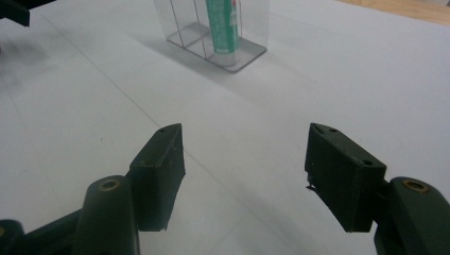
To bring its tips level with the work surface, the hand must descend six centimetres.
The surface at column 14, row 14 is five centimetres above the work surface.
